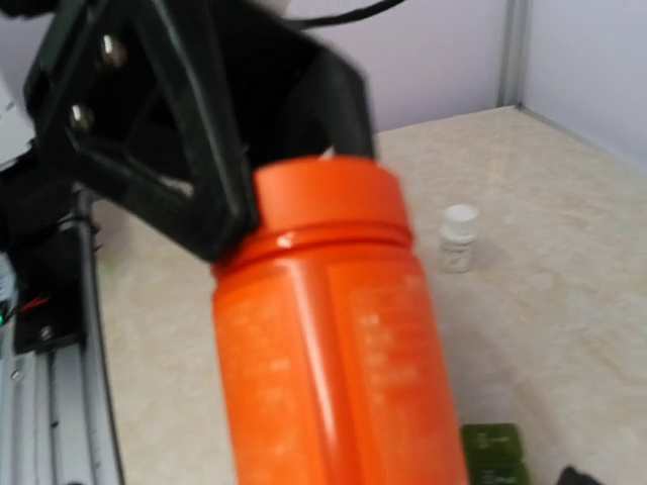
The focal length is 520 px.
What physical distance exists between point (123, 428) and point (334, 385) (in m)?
0.33

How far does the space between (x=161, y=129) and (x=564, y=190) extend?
579 millimetres

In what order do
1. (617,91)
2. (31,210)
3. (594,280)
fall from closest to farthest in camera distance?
(31,210) → (594,280) → (617,91)

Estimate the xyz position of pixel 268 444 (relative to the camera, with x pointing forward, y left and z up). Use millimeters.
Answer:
(94, 9, -38)

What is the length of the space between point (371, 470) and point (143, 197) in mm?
77

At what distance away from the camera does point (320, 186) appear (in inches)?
4.08

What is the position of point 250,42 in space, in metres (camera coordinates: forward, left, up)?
(0.156, 0.022, 0.063)

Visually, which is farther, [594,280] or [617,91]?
[617,91]

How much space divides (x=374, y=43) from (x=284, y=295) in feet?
2.43

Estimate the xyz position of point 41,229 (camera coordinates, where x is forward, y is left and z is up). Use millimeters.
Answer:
(450, 260, 12)

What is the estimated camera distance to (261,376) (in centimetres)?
9.7

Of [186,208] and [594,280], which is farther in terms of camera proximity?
[594,280]

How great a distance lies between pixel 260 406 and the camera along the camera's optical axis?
0.314 feet

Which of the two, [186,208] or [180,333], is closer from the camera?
[186,208]

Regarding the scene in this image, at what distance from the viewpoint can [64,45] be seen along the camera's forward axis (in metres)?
0.13

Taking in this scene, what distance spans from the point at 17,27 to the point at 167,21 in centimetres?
62.5

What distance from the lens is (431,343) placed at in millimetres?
105

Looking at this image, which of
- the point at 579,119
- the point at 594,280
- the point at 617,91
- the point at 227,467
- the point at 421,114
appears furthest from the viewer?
the point at 421,114

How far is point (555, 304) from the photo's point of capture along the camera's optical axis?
1.461 feet

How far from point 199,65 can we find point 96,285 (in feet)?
1.49

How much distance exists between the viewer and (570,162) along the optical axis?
67.6cm

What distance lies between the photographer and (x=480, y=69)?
2.858ft

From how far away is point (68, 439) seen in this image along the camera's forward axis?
0.35 metres
